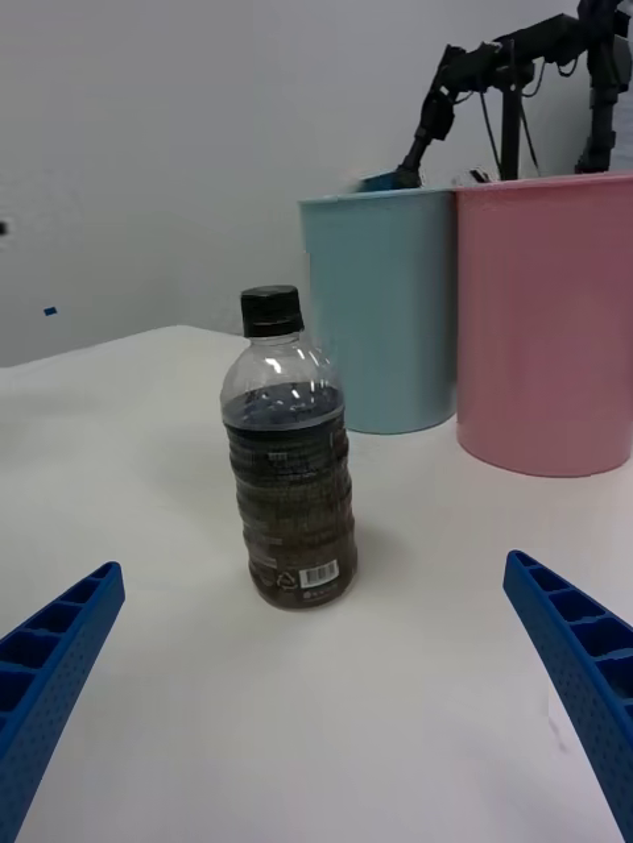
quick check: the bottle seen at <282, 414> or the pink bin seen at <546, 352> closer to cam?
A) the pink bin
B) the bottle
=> B
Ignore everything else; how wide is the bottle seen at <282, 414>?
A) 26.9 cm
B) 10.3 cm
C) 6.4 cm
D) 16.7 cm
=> C
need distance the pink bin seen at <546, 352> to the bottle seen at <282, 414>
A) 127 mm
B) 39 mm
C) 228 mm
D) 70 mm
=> C
